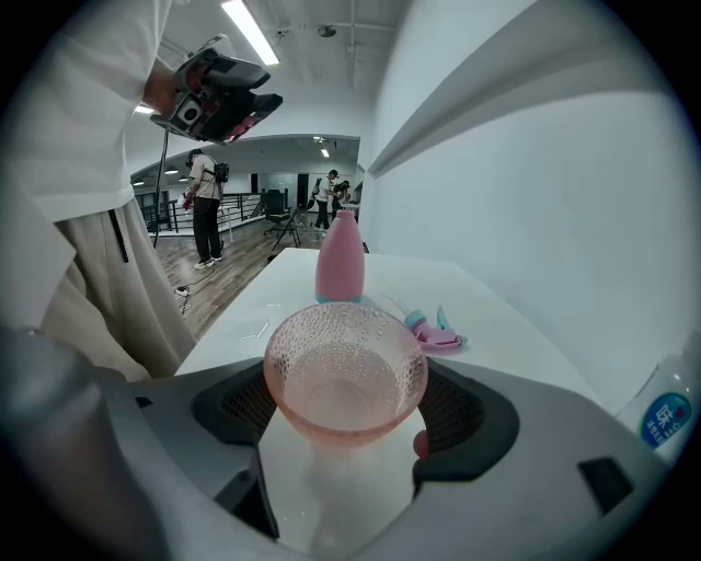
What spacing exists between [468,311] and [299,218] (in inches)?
188.10

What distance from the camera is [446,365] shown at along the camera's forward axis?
2.56 inches

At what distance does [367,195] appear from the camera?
10.407 feet

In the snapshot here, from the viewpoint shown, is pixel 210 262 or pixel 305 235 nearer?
pixel 210 262

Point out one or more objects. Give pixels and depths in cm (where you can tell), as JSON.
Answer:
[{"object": "pink dimpled glass cup", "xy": [345, 374]}, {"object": "container", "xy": [338, 259], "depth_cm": 25.2}]

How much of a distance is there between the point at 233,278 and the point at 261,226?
3380mm

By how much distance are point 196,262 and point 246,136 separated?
2.622 metres

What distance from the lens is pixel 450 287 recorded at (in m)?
0.380

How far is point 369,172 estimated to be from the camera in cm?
285.9

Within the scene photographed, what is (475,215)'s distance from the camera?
0.505 meters

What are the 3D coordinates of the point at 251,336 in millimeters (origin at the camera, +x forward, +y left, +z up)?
(195, 128, -77)

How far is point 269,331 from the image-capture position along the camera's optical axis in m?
0.208

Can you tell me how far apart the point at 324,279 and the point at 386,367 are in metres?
0.194

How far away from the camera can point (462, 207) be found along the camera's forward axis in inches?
22.83

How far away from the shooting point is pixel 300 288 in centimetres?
31.9

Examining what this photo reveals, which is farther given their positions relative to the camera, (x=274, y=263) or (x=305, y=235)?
(x=305, y=235)

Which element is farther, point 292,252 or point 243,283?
point 243,283

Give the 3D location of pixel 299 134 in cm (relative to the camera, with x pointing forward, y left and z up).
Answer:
(249.4, 92.5, 274.9)
